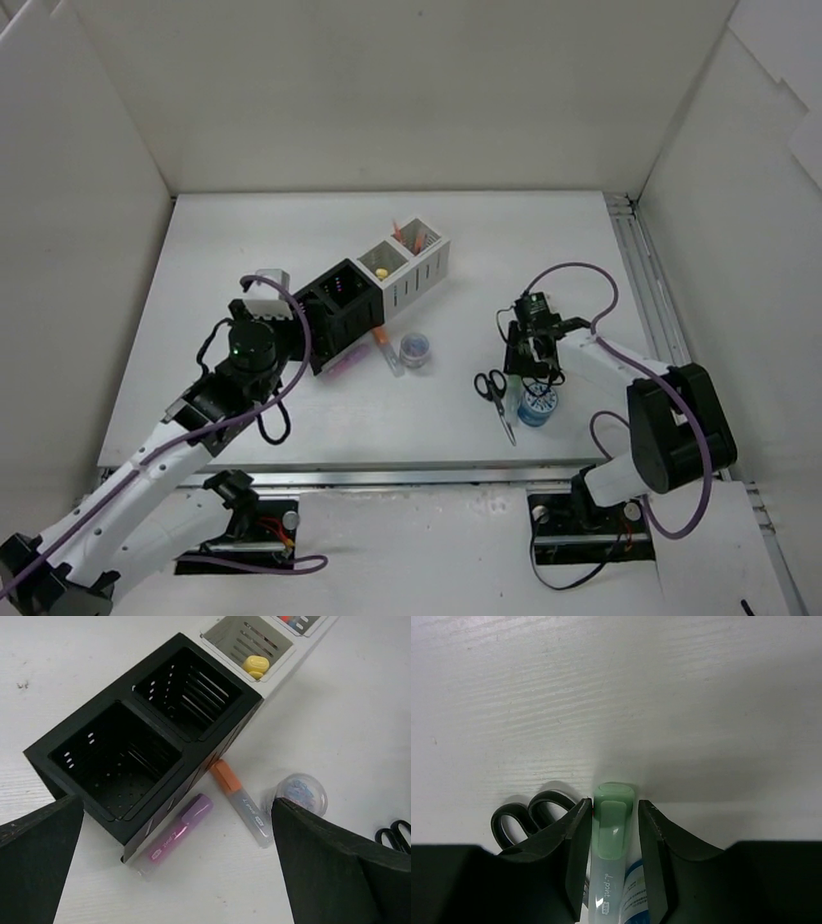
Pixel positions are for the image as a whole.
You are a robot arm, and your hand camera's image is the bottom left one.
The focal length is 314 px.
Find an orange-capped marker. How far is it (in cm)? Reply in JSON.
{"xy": [238, 802], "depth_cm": 38.0}
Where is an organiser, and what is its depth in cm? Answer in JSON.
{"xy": [134, 741], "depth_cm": 31.1}
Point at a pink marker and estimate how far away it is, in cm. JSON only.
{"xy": [178, 830], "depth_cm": 35.0}
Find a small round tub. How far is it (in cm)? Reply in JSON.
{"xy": [300, 795], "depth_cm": 35.9}
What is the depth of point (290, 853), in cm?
12.2
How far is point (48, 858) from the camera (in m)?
0.114
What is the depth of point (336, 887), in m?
0.085
